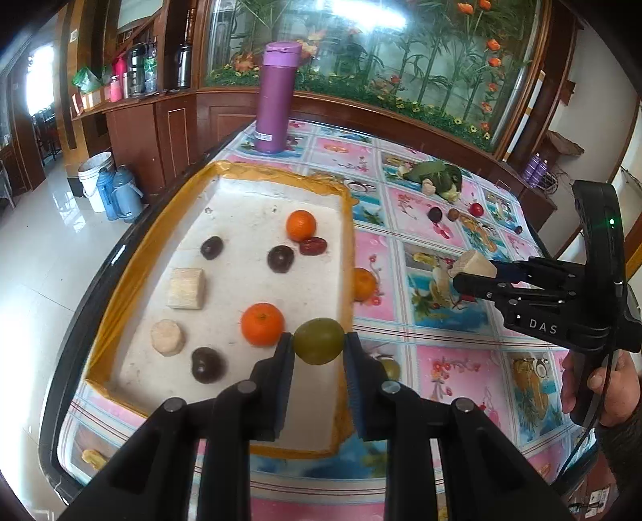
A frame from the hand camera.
> Can you tell me whether the surface at [379, 247] or the surface at [438, 95] is closer to the camera?
[a] the surface at [438, 95] [b] the surface at [379, 247]
b
> Could you check if the surface at [165, 362] is closer to the camera than 30 cm?
[a] No [b] Yes
b
> distance from camera to the surface at [220, 189]?
[a] 16.4 cm [b] 56.6 cm [c] 30.5 cm
c
> What is the depth value of the surface at [317, 218]?
[a] 15.3 cm [b] 30.7 cm
b
